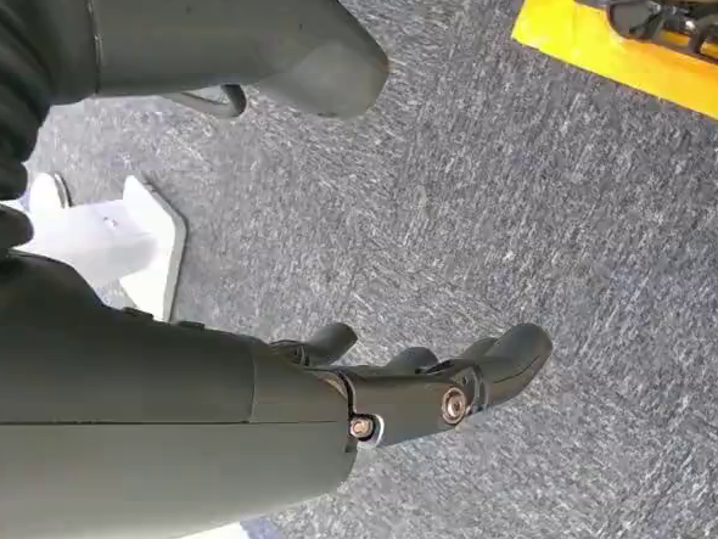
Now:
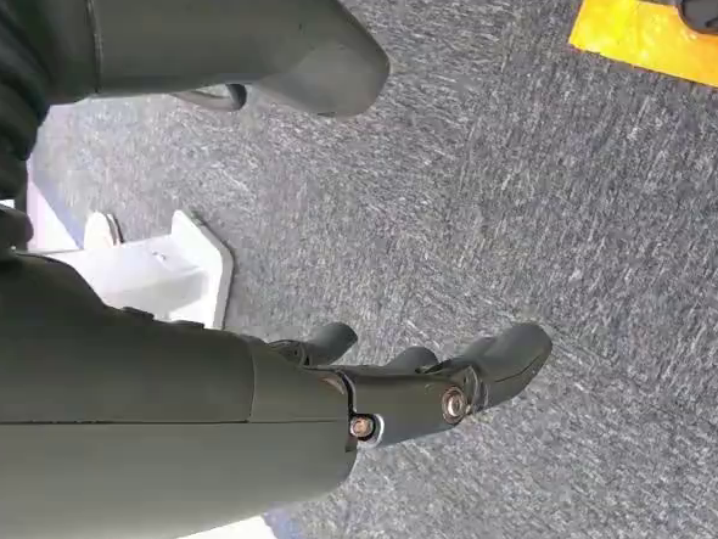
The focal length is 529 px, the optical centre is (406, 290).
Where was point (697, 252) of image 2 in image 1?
[615, 239]
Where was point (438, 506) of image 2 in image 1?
[378, 469]
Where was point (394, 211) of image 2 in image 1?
[345, 187]
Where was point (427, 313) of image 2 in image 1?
[373, 287]
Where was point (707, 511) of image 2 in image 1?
[612, 472]
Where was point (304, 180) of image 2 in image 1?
[259, 152]
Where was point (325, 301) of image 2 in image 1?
[276, 272]
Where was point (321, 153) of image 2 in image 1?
[276, 127]
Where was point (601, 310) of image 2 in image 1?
[530, 290]
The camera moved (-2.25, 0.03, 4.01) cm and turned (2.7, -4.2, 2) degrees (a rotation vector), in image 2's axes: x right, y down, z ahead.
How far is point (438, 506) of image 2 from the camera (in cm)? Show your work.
In image 1: (378, 469)
Lens distortion: small
With the camera's turn undone = (378, 469) rotated by (-2.7, 4.2, -2) degrees = (423, 497)
Shift in x = 423 - 438 = -15 px
Pixels from centre = 423 - 406 = 17 px
Depth = (focal length * move right - pixels from centre * move ahead) / shift = (529 * (-2.25) - 17 * 4.01) / (-15) = (-1190.25 - 68.17) / (-15) = -1258.42 / (-15) = 83.9 cm
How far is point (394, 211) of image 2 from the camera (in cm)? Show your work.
In image 1: (345, 187)
Lens distortion: small
With the camera's turn undone = (345, 187) rotated by (-2.7, 4.2, -2) degrees = (381, 215)
Shift in x = 381 - 394 = -13 px
Pixels from centre = 381 - 406 = -25 px
Depth = (focal length * move right - pixels from centre * move ahead) / shift = (529 * (-2.25) - (-25) * 4.01) / (-13) = (-1190.25 - (-100.25)) / (-13) = -1090 / (-13) = 83.8 cm
